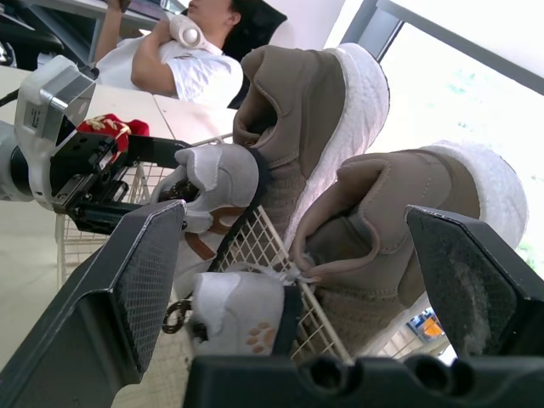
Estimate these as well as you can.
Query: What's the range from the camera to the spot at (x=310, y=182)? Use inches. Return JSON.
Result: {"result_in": 10.2}
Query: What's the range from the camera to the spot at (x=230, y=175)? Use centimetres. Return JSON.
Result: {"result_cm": 24.0}
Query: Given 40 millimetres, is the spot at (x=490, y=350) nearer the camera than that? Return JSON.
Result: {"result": false}
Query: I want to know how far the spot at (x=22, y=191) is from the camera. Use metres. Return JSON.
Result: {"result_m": 0.239}
